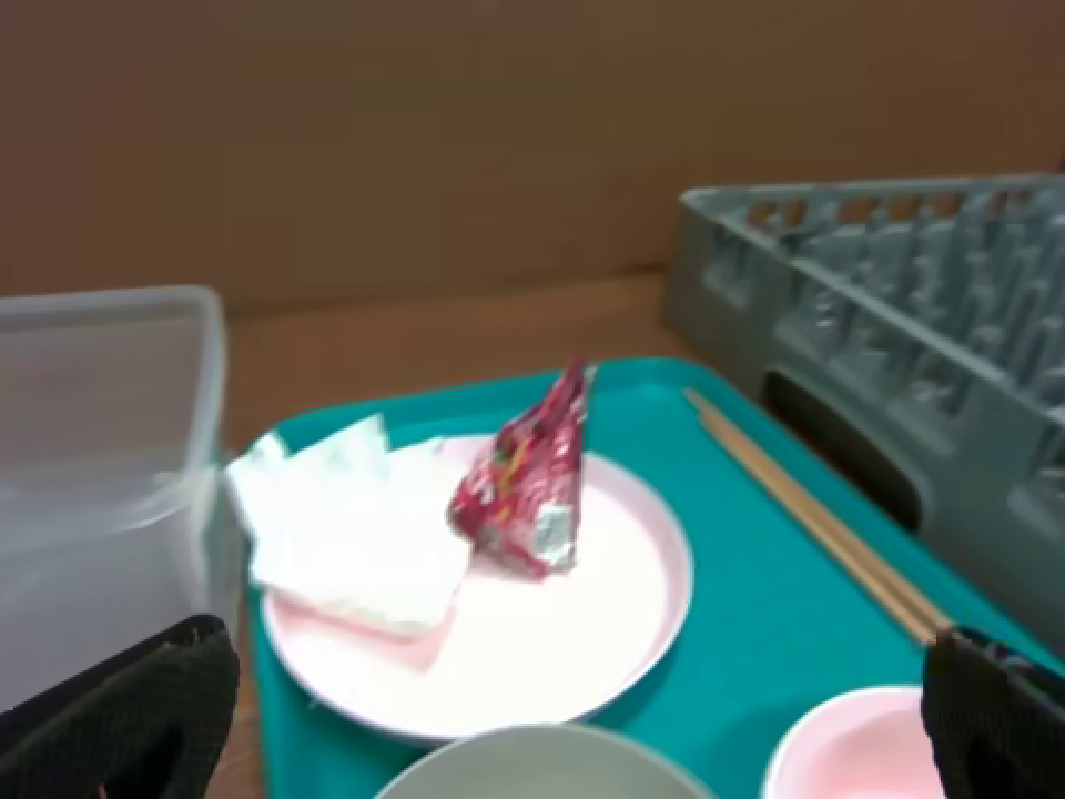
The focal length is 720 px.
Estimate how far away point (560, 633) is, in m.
0.311
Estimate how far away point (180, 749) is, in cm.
8.3
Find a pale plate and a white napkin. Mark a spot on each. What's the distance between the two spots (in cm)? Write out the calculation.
Pale plate: pixel (544, 646), depth ~ 30.5 cm
White napkin: pixel (362, 553), depth ~ 30.4 cm
Difference across the image ~ 8.6 cm
Depth difference = 30.5 - 30.4 = 0.1 cm
Total distance = sqrt(difference across the image**2 + depth difference**2) = sqrt(8.6**2 + 0.1**2) = 8.6 cm
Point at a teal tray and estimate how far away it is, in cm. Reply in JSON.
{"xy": [786, 642], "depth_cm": 31.9}
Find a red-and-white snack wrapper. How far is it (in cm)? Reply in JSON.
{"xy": [515, 509], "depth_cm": 34.4}
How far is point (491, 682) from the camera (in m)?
0.287
